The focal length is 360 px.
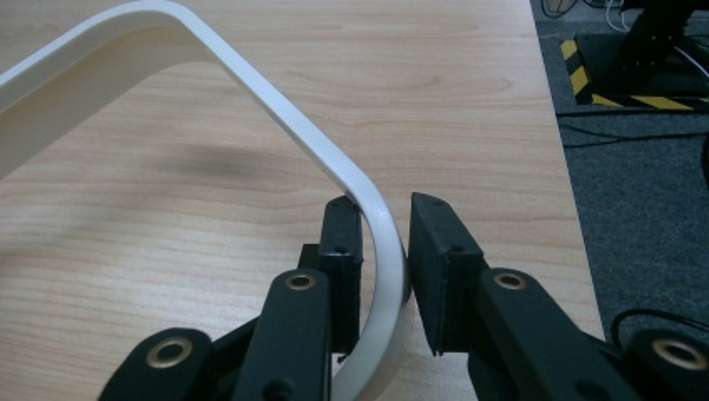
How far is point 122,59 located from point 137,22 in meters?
0.02

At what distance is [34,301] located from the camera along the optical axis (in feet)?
0.52

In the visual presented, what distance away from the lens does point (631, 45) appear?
105.5cm

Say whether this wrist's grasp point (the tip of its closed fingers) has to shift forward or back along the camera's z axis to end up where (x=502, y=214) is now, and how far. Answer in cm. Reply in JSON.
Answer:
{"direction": "forward", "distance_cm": 5.2}

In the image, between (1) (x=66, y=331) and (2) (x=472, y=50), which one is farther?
(2) (x=472, y=50)

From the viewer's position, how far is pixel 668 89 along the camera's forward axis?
3.427 feet

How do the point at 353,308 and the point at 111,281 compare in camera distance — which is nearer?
the point at 353,308

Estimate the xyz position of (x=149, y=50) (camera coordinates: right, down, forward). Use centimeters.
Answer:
(-9.6, -7.0, 17.0)

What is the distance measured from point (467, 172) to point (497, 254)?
0.150ft

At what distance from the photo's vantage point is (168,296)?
0.507 ft

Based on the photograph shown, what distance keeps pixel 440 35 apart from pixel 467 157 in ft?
0.38

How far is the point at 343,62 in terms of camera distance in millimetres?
243

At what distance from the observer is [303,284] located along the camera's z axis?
0.236 feet

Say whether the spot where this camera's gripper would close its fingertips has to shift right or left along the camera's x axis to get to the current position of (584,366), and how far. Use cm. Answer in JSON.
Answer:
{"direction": "right", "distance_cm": 2.3}

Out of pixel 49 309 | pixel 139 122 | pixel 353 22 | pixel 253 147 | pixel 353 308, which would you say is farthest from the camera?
pixel 353 22

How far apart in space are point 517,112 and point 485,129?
0.077ft

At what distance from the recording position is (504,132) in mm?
194

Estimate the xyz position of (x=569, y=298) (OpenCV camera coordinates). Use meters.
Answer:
(0.084, 0.038, 0.140)

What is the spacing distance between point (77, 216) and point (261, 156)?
98 millimetres

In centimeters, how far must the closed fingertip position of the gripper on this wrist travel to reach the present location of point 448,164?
8.6

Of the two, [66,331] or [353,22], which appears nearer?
[66,331]

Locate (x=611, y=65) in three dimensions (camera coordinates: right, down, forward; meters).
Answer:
(0.792, -0.413, 1.107)

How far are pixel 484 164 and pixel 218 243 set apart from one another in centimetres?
13.5

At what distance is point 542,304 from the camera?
0.208 feet

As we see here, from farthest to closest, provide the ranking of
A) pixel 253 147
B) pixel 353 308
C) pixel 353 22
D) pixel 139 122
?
pixel 353 22 > pixel 139 122 > pixel 253 147 > pixel 353 308

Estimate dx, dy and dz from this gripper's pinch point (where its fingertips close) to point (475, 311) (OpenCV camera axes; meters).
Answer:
(0.016, 0.016, -0.039)

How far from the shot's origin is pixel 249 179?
19.0cm
